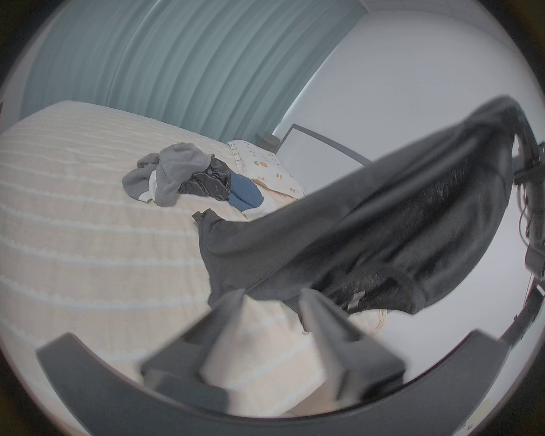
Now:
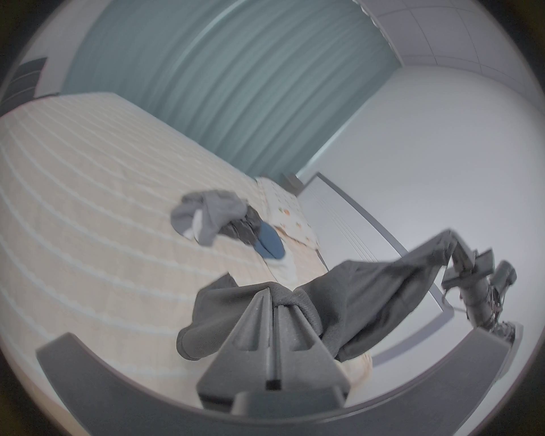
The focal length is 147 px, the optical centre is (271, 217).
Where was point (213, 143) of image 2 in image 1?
[176, 119]
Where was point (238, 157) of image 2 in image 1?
[206, 126]
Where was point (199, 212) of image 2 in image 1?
[155, 172]
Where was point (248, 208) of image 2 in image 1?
[212, 159]
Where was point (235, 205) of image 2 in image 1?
[194, 156]
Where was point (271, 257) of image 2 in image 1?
[249, 207]
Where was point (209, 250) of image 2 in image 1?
[172, 209]
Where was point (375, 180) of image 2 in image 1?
[354, 118]
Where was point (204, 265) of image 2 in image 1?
[165, 225]
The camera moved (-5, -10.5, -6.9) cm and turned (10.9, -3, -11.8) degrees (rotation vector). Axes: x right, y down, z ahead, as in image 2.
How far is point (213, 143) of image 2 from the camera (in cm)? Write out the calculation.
In image 1: (176, 119)
Lens distortion: too large to triangulate
Depth by eye ≈ 132.0 cm
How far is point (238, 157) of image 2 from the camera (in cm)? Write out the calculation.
In image 1: (206, 126)
Lens distortion: too large to triangulate
Depth by eye ≈ 146.5 cm
